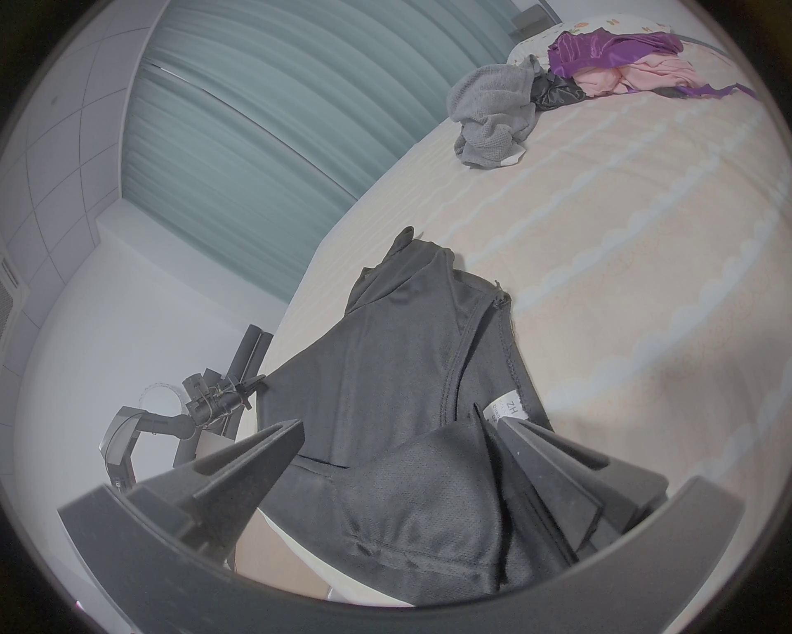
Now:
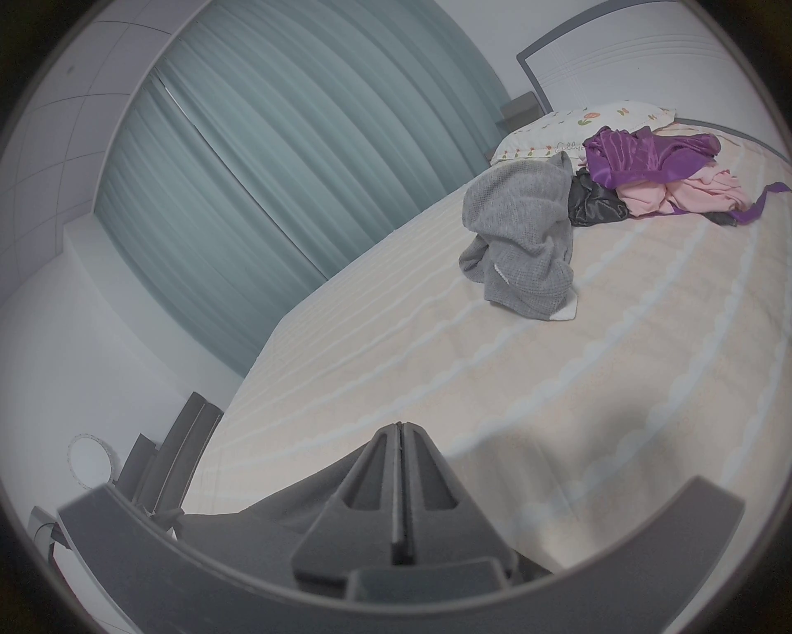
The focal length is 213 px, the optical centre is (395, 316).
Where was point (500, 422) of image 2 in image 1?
[461, 222]
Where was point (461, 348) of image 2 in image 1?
[447, 197]
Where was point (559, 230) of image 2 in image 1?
[522, 112]
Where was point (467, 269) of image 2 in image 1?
[459, 152]
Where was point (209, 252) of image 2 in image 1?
[246, 197]
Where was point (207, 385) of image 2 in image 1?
[262, 317]
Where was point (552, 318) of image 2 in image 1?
[503, 164]
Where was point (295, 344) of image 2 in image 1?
[336, 248]
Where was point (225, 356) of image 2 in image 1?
[274, 290]
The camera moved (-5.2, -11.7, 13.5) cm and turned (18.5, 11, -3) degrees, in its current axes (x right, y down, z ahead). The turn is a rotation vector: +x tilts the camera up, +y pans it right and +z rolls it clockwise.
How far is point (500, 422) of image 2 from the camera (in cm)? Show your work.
Match in image 1: (461, 222)
Lens distortion: too large to triangulate
Depth ≈ 15.7 cm
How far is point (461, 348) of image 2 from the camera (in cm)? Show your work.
Match in image 1: (447, 197)
Lens distortion: too large to triangulate
Depth ≈ 24.2 cm
